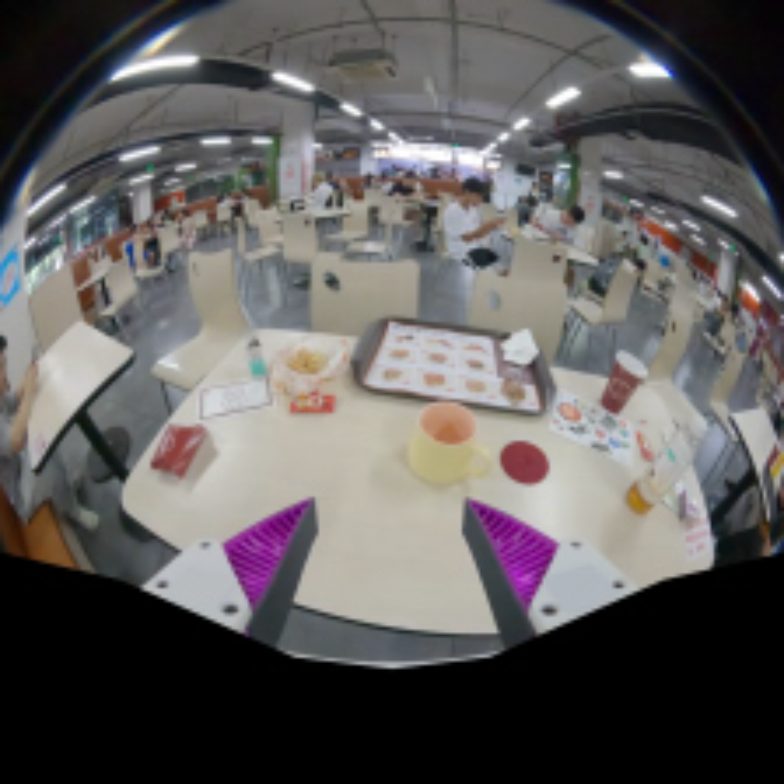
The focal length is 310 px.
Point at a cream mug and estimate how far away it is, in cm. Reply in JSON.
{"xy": [442, 449], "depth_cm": 38.5}
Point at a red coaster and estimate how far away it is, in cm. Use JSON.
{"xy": [519, 460], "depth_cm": 47.3}
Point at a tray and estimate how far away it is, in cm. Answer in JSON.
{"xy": [365, 348], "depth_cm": 66.4}
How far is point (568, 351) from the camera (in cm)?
241.2
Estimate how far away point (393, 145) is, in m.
5.833
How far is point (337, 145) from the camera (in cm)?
568.7
